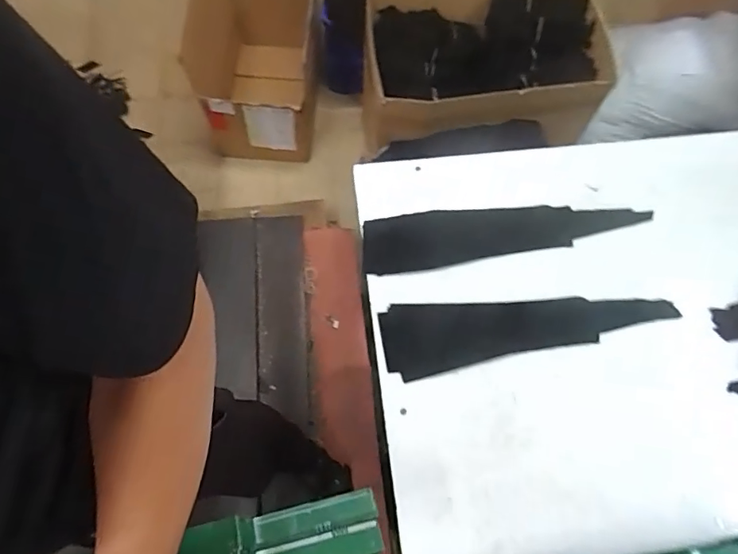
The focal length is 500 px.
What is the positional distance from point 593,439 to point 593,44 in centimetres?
106.0

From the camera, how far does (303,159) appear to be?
1853 millimetres

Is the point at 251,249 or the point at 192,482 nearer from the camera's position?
the point at 192,482

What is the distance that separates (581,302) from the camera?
2.685 ft

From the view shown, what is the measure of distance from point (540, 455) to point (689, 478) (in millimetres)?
222

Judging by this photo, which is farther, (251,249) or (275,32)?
(275,32)

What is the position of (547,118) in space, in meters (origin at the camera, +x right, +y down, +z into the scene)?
(0.460, -0.410, 1.306)

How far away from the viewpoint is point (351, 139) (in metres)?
1.765

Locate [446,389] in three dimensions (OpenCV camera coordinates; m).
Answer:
(0.119, 0.172, 0.761)

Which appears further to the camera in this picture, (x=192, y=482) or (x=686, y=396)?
(x=686, y=396)

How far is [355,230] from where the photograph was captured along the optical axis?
5.354ft

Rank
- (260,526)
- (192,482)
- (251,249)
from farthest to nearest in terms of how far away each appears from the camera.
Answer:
(251,249) > (260,526) > (192,482)

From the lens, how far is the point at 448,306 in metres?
0.819

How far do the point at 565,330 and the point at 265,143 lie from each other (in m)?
1.266

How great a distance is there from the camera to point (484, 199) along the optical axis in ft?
2.888

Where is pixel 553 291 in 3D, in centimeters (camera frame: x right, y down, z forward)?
(30.4, 2.4, 82.5)

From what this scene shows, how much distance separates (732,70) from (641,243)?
0.843m

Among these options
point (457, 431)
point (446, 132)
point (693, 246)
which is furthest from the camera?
point (446, 132)

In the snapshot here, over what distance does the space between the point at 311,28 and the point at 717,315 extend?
153.8cm

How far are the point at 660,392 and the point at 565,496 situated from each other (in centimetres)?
22.2

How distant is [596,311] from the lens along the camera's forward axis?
2.662ft

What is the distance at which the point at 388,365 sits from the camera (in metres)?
0.775

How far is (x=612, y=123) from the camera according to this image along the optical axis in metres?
1.568
